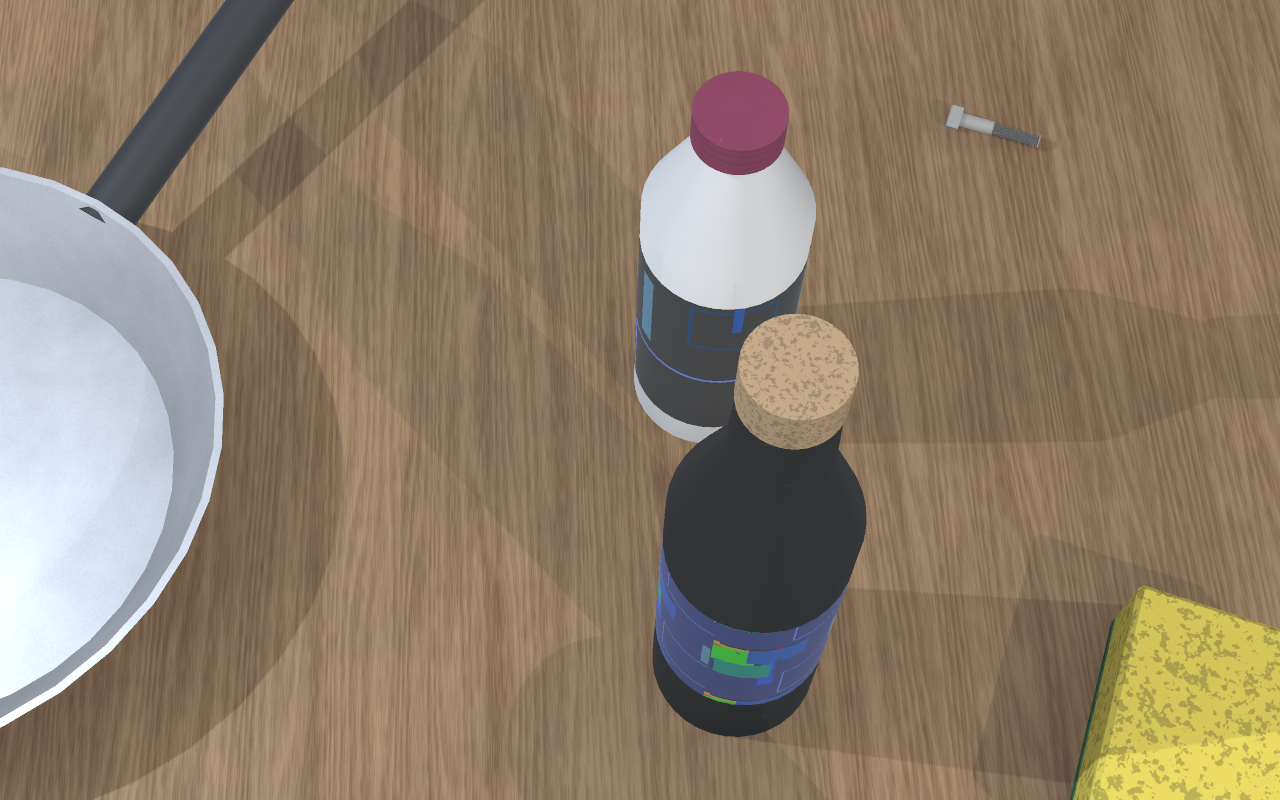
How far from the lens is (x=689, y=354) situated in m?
0.61

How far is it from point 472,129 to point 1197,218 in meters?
0.31

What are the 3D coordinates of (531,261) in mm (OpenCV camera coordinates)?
(-45, -57, 708)

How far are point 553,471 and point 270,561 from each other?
0.11 metres

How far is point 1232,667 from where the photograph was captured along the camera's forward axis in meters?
0.60

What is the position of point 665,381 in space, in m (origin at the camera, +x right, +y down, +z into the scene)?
(0.009, -0.007, 0.639)

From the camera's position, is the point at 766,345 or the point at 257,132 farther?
the point at 257,132

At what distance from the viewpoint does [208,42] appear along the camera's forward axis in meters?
0.68

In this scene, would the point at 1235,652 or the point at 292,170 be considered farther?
the point at 292,170

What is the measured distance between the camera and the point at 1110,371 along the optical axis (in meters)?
0.69

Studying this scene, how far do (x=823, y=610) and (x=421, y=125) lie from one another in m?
0.32

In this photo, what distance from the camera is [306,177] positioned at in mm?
725

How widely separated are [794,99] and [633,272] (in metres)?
0.11

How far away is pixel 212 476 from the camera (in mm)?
613

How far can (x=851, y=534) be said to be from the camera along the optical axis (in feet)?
1.63

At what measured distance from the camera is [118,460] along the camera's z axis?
2.165 feet
